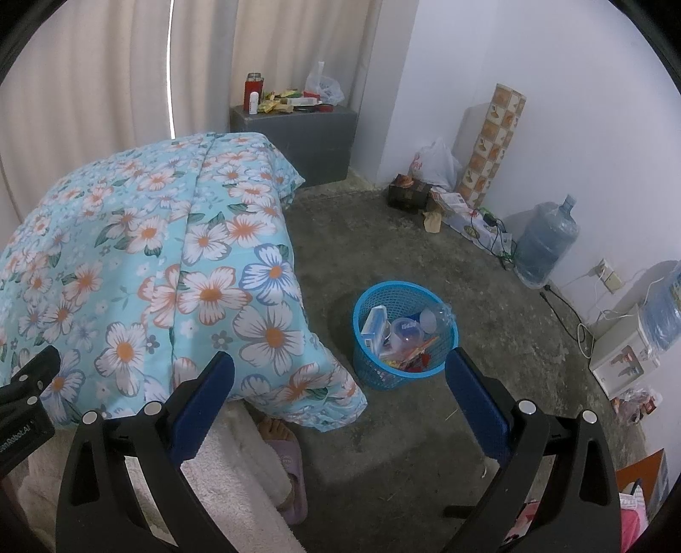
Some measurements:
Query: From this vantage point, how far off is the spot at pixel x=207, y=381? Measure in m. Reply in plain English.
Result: Somewhere near 0.081 metres.
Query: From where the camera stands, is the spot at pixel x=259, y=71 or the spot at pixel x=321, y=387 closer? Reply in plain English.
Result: The spot at pixel x=321, y=387 is closer.
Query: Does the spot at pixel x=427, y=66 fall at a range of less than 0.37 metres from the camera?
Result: no
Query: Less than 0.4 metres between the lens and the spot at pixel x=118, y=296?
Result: yes
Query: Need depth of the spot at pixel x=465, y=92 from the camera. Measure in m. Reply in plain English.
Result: I'd estimate 1.093 metres.
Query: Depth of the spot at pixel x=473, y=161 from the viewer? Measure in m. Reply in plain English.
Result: Maybe 1.161 metres.
